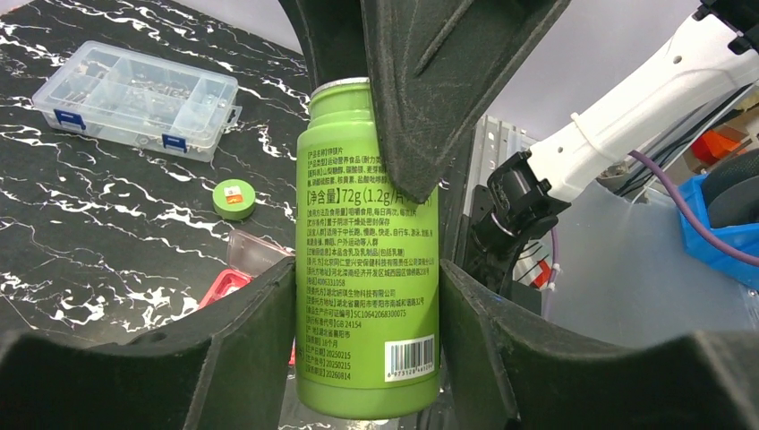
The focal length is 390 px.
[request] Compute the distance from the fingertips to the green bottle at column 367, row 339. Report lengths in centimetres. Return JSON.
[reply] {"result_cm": 3.9}
